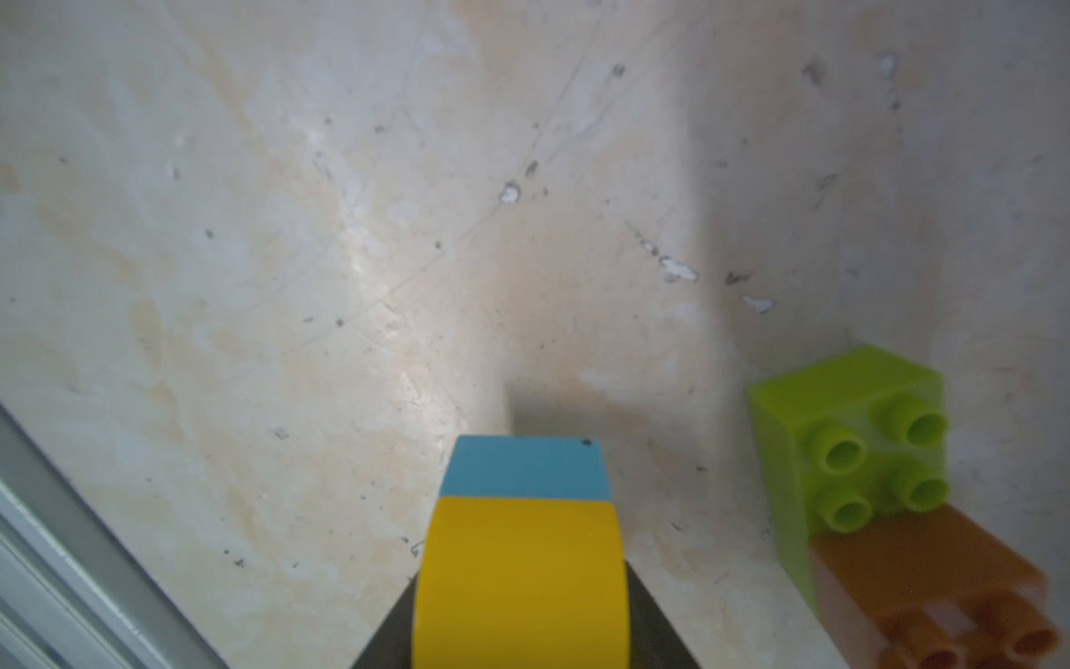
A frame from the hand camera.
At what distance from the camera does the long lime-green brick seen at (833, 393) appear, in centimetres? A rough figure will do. 9 cm
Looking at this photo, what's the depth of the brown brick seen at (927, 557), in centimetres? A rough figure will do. 8 cm
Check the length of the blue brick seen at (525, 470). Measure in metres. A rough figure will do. 0.03 m
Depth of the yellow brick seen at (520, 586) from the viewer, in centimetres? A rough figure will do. 6 cm
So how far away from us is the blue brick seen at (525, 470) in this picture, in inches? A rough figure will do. 3 in
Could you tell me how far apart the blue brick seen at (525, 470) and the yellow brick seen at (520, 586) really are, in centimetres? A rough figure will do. 2 cm
